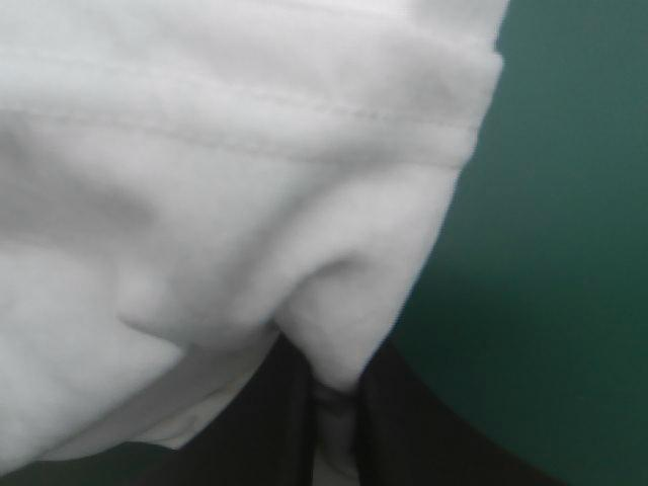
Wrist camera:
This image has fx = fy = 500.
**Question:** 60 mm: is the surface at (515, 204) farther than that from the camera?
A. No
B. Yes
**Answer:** B

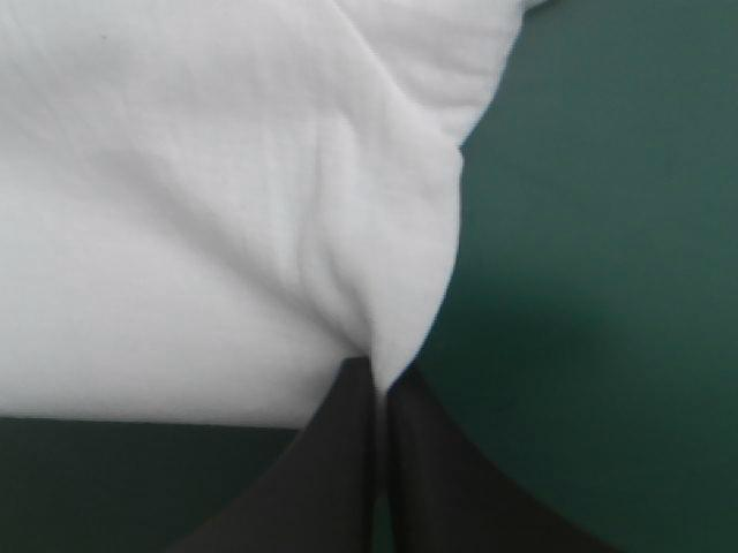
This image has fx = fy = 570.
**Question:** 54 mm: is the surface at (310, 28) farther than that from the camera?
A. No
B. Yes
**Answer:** B

